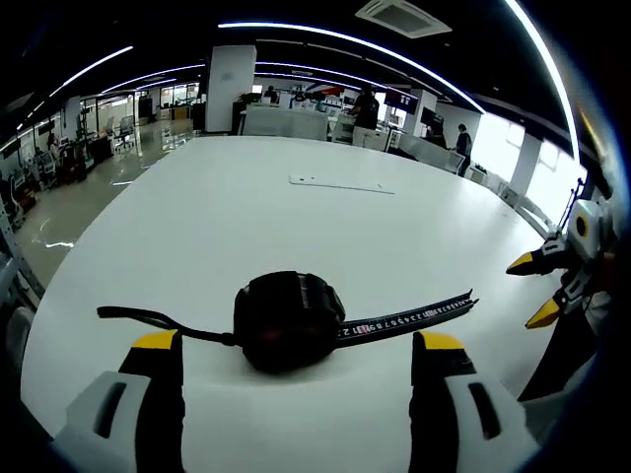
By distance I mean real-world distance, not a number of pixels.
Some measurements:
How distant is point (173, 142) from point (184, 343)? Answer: 4.81 m
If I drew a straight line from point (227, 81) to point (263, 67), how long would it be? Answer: 1.69 m
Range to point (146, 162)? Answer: 2.62 m
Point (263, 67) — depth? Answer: 4.52 m
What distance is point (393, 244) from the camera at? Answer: 0.34 m
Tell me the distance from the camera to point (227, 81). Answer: 3.66 m
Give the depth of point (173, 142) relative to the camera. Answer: 3.42 m
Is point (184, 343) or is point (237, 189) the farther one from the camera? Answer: Point (237, 189)
